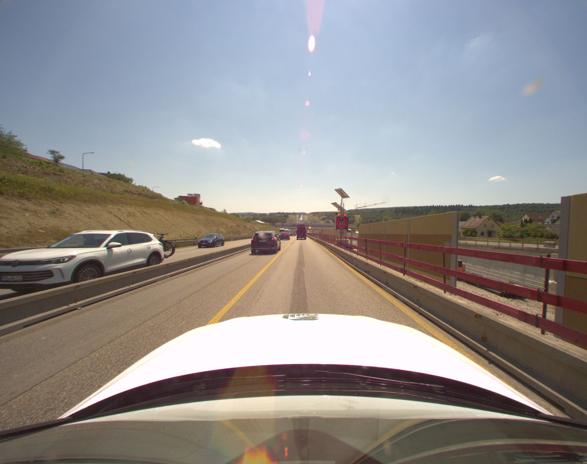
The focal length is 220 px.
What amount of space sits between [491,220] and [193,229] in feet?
312

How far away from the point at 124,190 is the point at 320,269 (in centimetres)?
5020

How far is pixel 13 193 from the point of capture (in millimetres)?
17243

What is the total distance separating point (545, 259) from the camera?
3030mm

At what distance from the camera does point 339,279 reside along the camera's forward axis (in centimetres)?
693

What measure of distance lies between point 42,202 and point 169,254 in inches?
735

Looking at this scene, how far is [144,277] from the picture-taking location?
647 centimetres

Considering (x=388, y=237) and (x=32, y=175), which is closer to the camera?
(x=388, y=237)

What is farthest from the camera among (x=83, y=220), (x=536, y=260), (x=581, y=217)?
(x=83, y=220)

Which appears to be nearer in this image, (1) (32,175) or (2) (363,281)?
(2) (363,281)

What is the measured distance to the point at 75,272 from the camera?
5.91 metres

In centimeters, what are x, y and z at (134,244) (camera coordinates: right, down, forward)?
(-555, 47, 750)

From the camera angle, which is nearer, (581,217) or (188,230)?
(581,217)

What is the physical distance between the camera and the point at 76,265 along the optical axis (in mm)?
5963

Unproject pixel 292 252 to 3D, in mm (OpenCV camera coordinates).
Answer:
(-402, 1594, 16272)

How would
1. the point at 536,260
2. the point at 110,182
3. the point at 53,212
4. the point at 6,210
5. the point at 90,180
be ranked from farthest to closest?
the point at 110,182 > the point at 90,180 > the point at 53,212 > the point at 6,210 > the point at 536,260

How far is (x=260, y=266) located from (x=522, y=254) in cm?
819

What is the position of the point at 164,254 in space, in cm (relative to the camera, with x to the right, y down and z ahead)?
(-568, 103, 940)

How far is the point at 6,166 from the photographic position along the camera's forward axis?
26.5 m

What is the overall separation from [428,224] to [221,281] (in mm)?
13529

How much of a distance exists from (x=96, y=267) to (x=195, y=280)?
2.60m

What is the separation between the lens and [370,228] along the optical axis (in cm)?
2668

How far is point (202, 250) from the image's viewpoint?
1970cm
